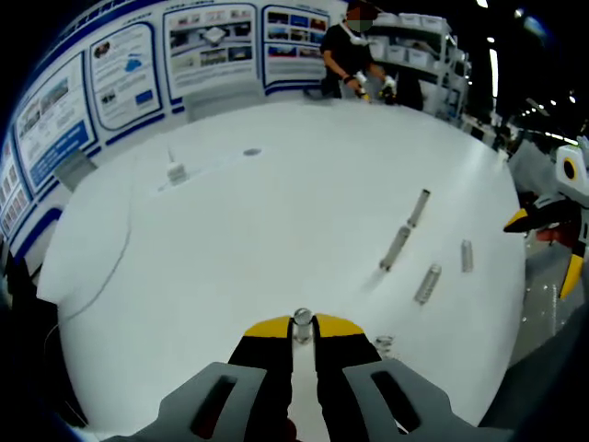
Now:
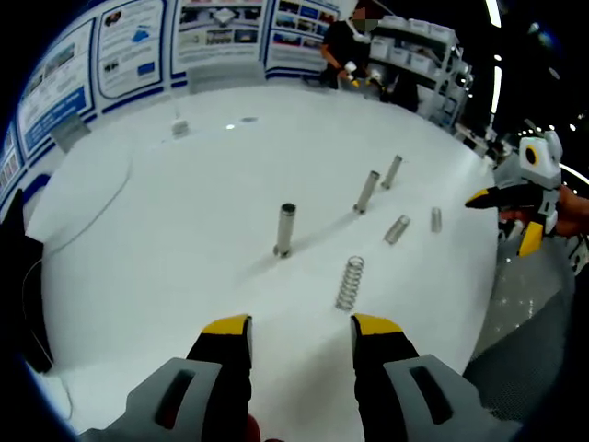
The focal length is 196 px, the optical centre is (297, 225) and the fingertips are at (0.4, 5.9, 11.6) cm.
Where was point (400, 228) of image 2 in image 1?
[432, 281]
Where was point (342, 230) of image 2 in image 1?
[368, 296]
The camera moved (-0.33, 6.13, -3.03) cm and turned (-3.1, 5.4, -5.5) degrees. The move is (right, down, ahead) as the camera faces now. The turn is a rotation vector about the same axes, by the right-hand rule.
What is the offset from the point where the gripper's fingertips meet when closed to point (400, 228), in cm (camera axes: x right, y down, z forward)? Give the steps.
Same point in image 1: (432, 281)
Lens distortion: too large to triangulate
Estimated depth ≈ 22.2 cm
Right of the camera ≈ 12.9 cm
Down from the camera ≈ 0.4 cm
Offset = (right, down, depth) − fingertips = (12.9, 0.4, 22.2) − (0.4, 5.9, 11.6) = (12.5, -5.5, 10.6) cm
Between the fingers? no
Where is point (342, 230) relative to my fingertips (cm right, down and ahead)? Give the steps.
Same point in image 1: (368, 296)
Lens distortion: too large to triangulate
Estimated depth ≈ 21.6 cm
Right of the camera = (x − centre x) × depth ÷ focal length = (342 − 297) × 21.6 ÷ 196 = 5.0 cm
Down from the camera = (y − centre y) × depth ÷ focal length = (230 − 225) × 21.6 ÷ 196 = 0.6 cm
Offset = (right, down, depth) − fingertips = (5.0, 0.6, 21.6) − (0.4, 5.9, 11.6) = (4.6, -5.3, 10.0) cm
Between the fingers? no
